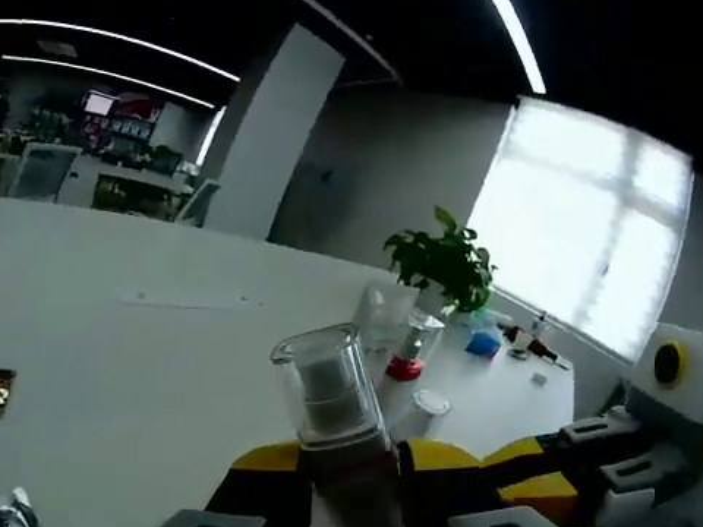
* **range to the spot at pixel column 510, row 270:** 225.8 centimetres
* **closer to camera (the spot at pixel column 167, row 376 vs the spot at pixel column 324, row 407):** the spot at pixel column 324, row 407
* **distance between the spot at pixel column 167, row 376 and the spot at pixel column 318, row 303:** 45.7 centimetres
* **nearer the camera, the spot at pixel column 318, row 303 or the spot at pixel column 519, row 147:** the spot at pixel column 318, row 303
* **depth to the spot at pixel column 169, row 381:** 26.5 centimetres
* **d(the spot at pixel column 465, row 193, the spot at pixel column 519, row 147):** 68.5 centimetres
